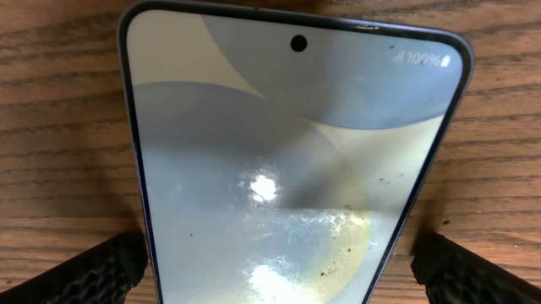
* **depth of the phone at <287, 152> (inches):** 2.8
* **depth of the spot at pixel <405, 40> (inches):** 2.4
* **depth of the spot at pixel <438, 204> (inches):** 3.4
* **depth of the spot at pixel <451, 133> (inches):** 3.0
* **depth of the spot at pixel <496, 108> (inches):** 2.8
* **depth of the spot at pixel <456, 184> (inches):** 3.3
